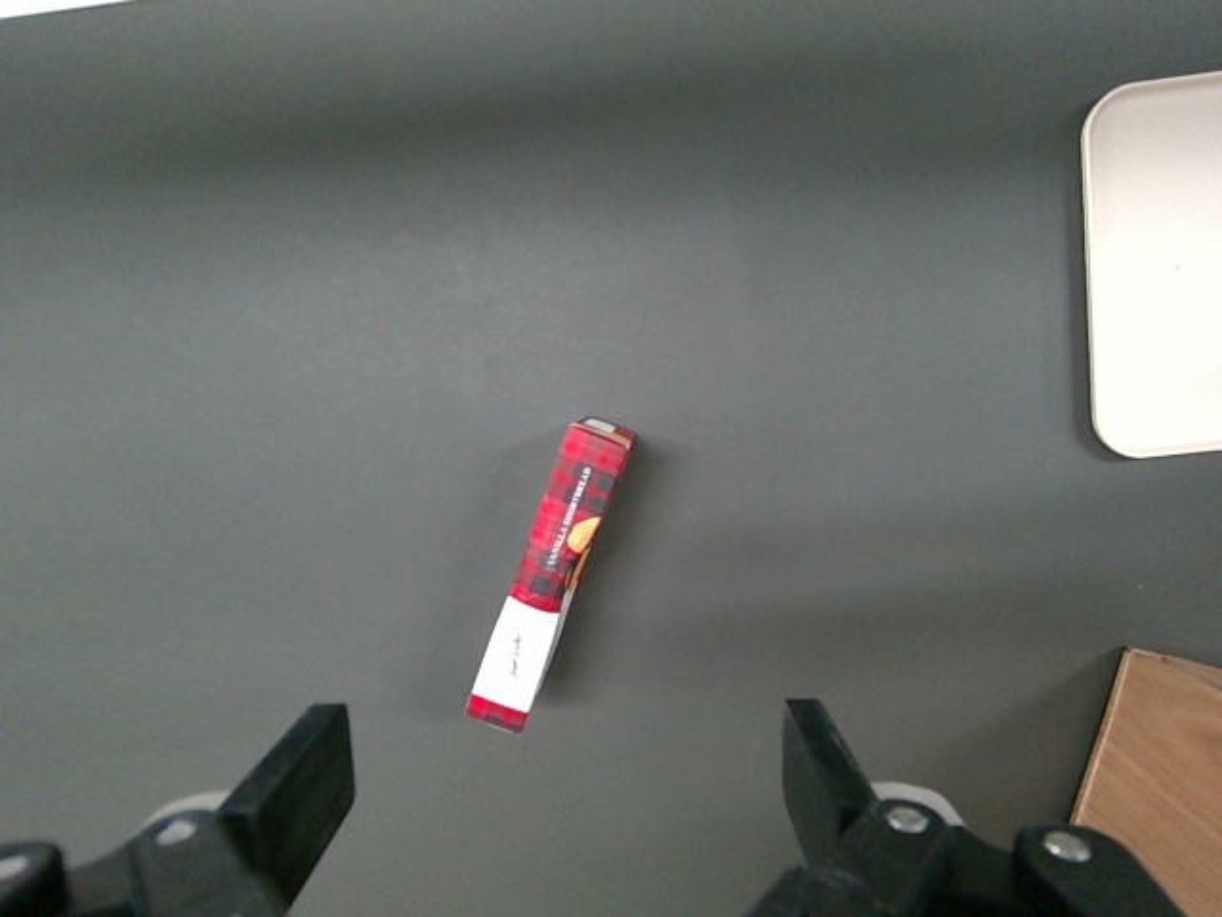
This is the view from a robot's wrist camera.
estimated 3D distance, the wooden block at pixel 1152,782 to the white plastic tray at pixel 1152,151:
43.8 cm
